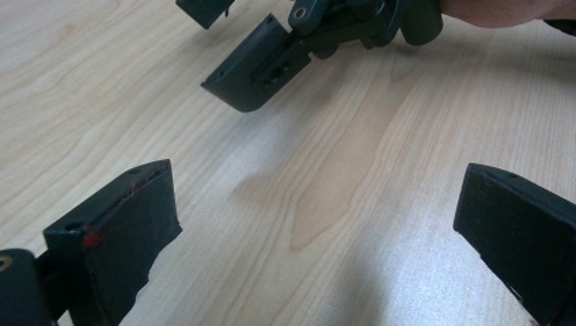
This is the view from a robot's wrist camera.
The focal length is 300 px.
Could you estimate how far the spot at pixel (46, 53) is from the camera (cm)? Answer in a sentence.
The camera sees the spot at pixel (46, 53) at a depth of 19.9 cm.

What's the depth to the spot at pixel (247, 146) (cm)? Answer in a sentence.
In camera coordinates, the spot at pixel (247, 146) has a depth of 16.1 cm.

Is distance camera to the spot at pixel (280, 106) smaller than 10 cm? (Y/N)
N

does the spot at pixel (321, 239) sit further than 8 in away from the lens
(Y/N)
N

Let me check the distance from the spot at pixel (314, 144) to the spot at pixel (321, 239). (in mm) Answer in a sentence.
Measured in 3D, the distance from the spot at pixel (314, 144) to the spot at pixel (321, 239) is 54 mm.

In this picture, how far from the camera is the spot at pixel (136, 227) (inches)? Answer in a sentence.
From the viewpoint of this photo, the spot at pixel (136, 227) is 2.8 in away.

